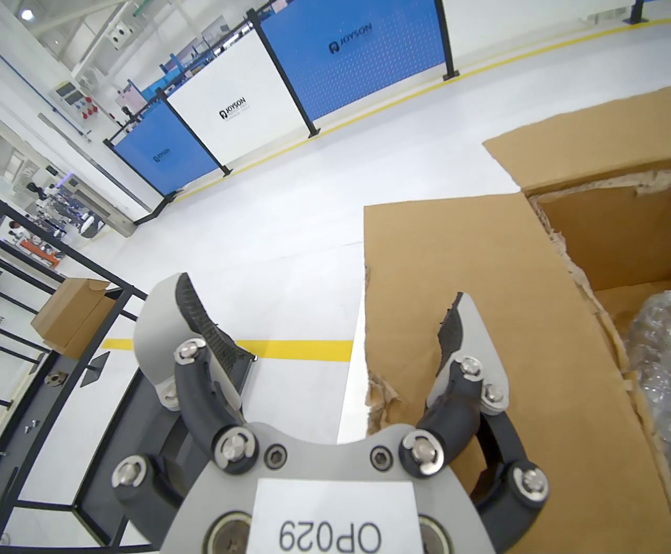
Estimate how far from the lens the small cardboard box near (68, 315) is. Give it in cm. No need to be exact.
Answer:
The small cardboard box near (68, 315) sits about 71cm away.
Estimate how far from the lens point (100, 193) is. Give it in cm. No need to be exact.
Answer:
Point (100, 193) sits about 330cm away.
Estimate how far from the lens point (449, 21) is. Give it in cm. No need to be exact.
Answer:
Point (449, 21) sits about 185cm away.
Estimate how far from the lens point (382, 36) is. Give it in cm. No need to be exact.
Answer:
Point (382, 36) sits about 203cm away.
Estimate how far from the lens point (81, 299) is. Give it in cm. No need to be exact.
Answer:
Point (81, 299) sits about 74cm away.
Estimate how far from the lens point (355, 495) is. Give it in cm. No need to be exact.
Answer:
Point (355, 495) sits about 5cm away.
